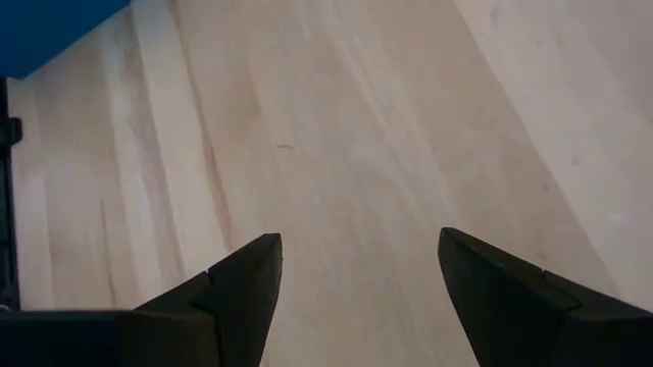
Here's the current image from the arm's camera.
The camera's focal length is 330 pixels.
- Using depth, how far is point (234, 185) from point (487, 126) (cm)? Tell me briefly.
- About 16.5 centimeters, straight-line.
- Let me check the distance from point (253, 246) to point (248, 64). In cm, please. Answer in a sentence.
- My estimate is 19.3 centimeters.
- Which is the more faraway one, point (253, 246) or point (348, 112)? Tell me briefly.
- Looks like point (348, 112).
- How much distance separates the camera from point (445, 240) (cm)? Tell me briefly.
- 10.1 centimeters, roughly.
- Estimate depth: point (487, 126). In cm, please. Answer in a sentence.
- I'd estimate 18.1 centimeters.
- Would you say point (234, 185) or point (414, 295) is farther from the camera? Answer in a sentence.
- I think point (234, 185).
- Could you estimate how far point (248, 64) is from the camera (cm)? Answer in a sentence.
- That's 24.7 centimeters.
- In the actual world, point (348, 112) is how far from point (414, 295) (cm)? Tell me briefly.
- About 11.6 centimeters, straight-line.
